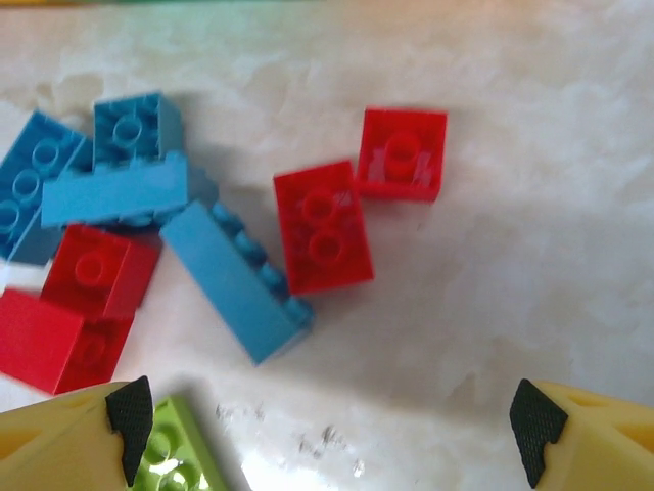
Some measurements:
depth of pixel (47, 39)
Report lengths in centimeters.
21.5 centimeters.
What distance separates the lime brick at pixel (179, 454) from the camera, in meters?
Looks like 0.157 meters.
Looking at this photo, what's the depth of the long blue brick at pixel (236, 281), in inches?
5.7 inches, roughly.
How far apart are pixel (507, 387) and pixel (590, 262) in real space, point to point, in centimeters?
6.0 centimeters or so.
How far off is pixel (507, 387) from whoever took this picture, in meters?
Looks like 0.155 meters.
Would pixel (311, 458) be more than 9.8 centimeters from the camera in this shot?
Yes.
